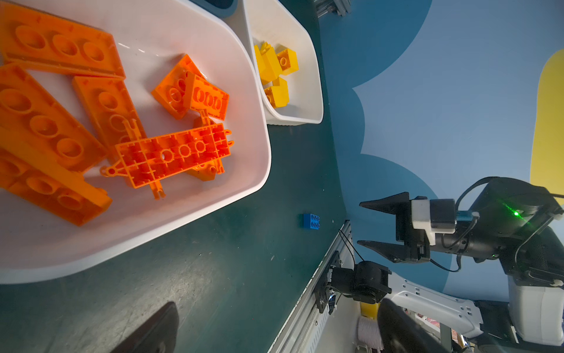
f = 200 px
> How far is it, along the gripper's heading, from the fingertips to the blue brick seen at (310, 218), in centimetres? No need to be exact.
About 33 centimetres
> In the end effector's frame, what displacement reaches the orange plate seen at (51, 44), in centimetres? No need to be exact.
15 centimetres to the left; 11 centimetres up; 10 centimetres forward
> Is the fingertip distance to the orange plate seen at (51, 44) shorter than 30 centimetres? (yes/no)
Yes
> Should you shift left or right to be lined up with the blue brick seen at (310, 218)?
Right
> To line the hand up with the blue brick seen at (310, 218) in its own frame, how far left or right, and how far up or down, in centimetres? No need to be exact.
8 centimetres to the right; 17 centimetres down
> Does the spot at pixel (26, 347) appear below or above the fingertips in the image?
Below
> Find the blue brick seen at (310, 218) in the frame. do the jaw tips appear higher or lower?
Lower
